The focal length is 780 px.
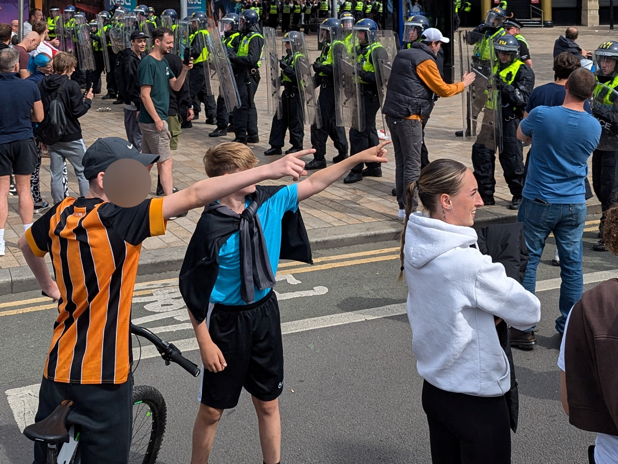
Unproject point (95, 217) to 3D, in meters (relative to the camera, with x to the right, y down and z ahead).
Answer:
(-0.78, -0.05, 2.84)

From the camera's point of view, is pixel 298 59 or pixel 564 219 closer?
pixel 564 219

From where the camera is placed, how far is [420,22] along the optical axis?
10.0 metres

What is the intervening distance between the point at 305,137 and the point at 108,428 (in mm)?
10506

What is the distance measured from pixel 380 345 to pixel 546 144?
1.78 metres

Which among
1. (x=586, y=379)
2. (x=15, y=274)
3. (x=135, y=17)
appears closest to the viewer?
(x=586, y=379)

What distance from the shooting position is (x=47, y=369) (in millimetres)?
2968

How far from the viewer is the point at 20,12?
10.5 m

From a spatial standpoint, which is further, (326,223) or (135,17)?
(135,17)

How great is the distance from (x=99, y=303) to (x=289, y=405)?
2.02 meters

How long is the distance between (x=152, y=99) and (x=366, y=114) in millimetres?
2995

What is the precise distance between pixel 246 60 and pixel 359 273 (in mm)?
6349

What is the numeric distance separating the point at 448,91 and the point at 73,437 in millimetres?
6043

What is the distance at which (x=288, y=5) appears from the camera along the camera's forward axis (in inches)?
1509

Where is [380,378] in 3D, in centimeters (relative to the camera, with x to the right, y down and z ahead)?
(46, 93, 494)

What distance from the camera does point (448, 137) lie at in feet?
43.0

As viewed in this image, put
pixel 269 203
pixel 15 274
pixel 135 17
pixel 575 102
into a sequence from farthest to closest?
pixel 135 17
pixel 15 274
pixel 575 102
pixel 269 203

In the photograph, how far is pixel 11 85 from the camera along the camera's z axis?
7.55 m

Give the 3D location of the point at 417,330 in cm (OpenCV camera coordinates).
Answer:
(42, 38, 300)

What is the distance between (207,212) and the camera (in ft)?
11.1

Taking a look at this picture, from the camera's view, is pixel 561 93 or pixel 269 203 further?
pixel 561 93

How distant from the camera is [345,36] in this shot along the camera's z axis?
33.9 feet

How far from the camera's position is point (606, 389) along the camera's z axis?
7.84ft
